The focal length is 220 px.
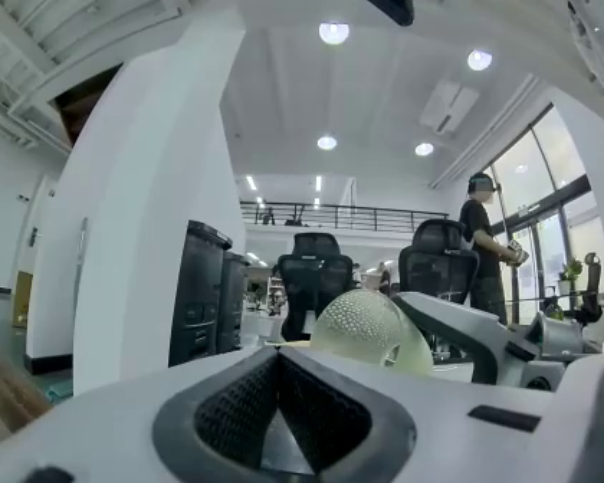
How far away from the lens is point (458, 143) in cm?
527.4

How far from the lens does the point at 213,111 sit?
84.5 centimetres

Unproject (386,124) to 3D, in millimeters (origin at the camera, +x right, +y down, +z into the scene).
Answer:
(2258, -3055, 5204)

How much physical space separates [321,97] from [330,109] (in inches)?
16.76

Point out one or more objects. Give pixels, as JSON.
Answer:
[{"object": "cup", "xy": [368, 332]}]

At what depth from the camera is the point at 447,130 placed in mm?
4966

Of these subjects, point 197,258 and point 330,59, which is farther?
point 330,59

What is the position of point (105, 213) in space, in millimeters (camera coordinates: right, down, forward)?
(-585, -86, 497)

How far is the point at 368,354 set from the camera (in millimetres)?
165

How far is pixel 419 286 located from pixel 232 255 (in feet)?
4.96

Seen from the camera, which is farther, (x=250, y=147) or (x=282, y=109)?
(x=250, y=147)

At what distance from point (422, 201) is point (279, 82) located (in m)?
5.24

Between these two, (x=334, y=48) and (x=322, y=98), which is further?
(x=322, y=98)

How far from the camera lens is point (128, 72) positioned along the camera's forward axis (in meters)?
1.06

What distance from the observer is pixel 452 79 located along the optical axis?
3744 millimetres

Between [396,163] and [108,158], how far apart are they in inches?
274.29

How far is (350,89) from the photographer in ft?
14.67

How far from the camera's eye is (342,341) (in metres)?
0.17
